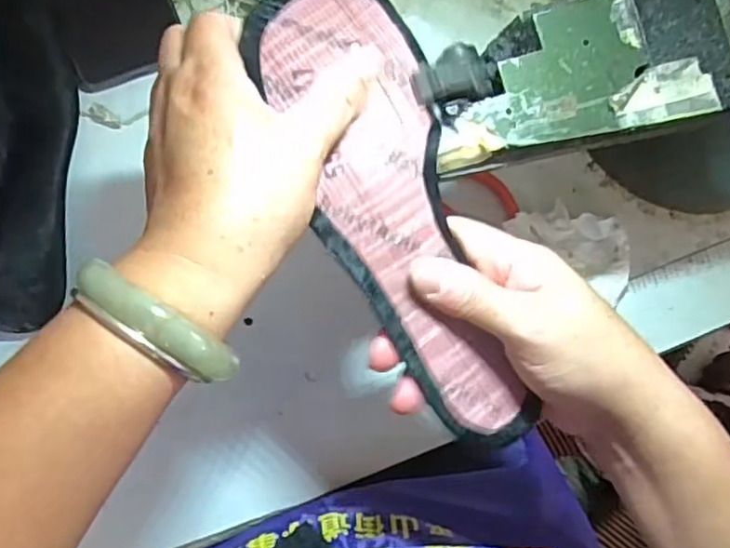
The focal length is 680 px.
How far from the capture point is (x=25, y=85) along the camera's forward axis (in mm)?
437

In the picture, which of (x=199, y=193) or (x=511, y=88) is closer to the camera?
(x=199, y=193)

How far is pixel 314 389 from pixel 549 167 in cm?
24.9

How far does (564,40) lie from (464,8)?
0.662 feet

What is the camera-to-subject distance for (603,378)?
0.287 m

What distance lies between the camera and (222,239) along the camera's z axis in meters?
0.252

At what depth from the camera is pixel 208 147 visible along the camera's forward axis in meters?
0.258

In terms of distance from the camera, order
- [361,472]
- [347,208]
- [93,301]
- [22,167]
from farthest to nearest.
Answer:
[361,472] → [22,167] → [347,208] → [93,301]

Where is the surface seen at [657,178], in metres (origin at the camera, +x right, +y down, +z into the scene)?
(0.230, -0.075, 0.528)

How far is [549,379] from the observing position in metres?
0.290

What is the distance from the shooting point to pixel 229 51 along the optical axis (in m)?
0.286

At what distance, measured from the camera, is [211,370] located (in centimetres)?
25.5

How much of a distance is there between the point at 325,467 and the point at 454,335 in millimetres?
215

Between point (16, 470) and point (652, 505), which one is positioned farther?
point (652, 505)

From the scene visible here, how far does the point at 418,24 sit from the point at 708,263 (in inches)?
11.86

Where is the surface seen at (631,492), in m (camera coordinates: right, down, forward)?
(0.124, 0.101, 0.313)

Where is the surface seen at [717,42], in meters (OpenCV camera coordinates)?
(0.181, -0.119, 0.343)

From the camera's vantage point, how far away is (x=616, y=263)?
1.677 ft

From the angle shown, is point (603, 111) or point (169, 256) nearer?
point (169, 256)

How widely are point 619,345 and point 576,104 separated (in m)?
0.120

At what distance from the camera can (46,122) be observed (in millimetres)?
451

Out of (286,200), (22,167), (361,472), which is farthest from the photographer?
(361,472)

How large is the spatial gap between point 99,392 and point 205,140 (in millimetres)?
100
